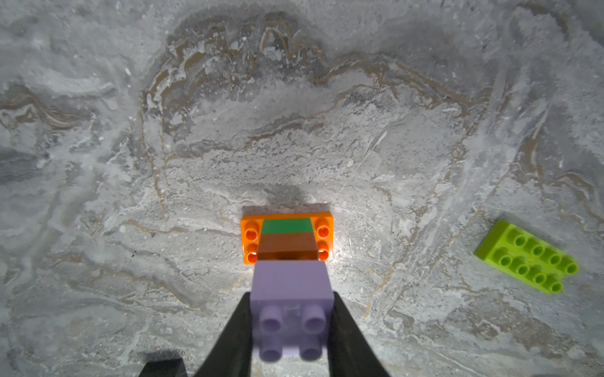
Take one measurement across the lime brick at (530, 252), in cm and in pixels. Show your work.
Real size ~ 3.2 cm
Edge pixels: (516, 278), (539, 238)
Apparent size = sqrt((539 - 516)**2 + (278 - 238)**2) = 46 px
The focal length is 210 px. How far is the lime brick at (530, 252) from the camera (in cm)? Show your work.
Depth = focal length * real size / apparent size = 210 * 3.2 / 46 = 14.6 cm
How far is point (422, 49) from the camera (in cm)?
13.3
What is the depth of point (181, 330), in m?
0.17
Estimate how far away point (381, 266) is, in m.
0.16
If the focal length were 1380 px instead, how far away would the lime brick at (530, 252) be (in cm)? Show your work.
Depth = focal length * real size / apparent size = 1380 * 3.2 / 46 = 96.0 cm
